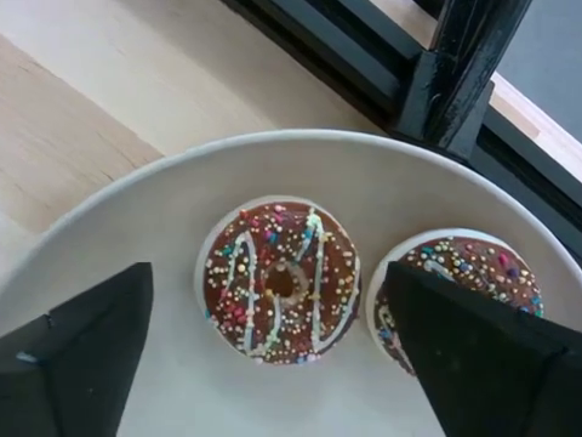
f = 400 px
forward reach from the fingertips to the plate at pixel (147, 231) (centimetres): 0.8
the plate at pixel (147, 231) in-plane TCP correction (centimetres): 3.7 to the left; 1.2 up
